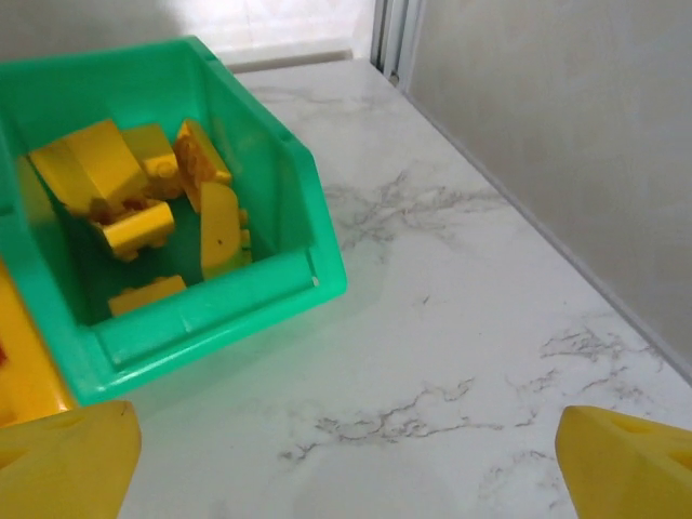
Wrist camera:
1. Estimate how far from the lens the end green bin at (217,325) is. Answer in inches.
7.1 inches
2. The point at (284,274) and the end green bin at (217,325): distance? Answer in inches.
1.4 inches
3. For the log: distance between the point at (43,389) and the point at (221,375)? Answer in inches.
2.8 inches
